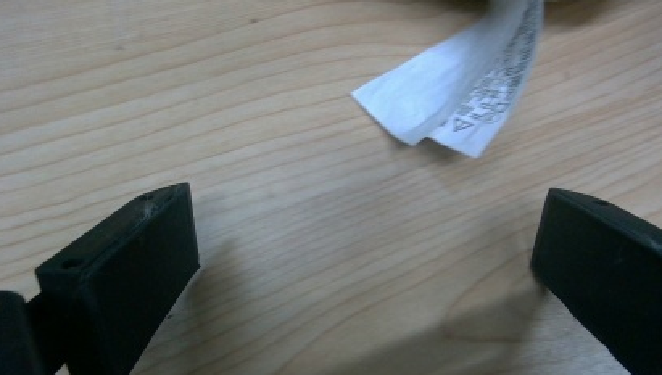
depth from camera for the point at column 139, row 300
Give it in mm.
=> Its depth is about 66 millimetres.
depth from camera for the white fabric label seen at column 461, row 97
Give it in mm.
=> Its depth is about 112 millimetres.
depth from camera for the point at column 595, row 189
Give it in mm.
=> Its depth is about 106 millimetres.
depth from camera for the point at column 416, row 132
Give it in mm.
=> Its depth is about 111 millimetres.
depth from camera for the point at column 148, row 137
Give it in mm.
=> Its depth is about 120 millimetres.
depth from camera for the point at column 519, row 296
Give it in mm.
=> Its depth is about 93 millimetres.
